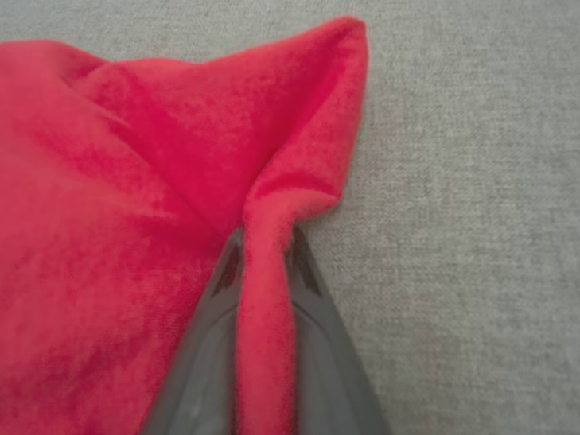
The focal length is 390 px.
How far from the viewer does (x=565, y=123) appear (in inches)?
4.15

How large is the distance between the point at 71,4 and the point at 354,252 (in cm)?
19.9

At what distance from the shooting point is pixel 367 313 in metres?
0.088

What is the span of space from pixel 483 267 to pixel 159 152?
0.281 feet

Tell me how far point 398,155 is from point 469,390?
61mm

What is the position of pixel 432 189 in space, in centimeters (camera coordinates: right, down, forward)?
(3.7, -0.7, 10.1)

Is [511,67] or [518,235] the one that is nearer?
[518,235]

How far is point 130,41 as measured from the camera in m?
0.161

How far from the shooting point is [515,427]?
73mm

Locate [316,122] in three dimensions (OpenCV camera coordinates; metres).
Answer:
(0.007, -0.025, 0.105)

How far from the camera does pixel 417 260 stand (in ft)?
0.303

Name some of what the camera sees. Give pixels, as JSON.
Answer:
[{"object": "peak", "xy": [328, 62]}]

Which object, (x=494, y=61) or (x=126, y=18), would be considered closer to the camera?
(x=494, y=61)

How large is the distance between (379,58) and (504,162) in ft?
0.177

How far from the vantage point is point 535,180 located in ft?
0.322

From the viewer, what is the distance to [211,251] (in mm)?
96

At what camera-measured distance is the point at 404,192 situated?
102mm

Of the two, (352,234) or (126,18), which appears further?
(126,18)
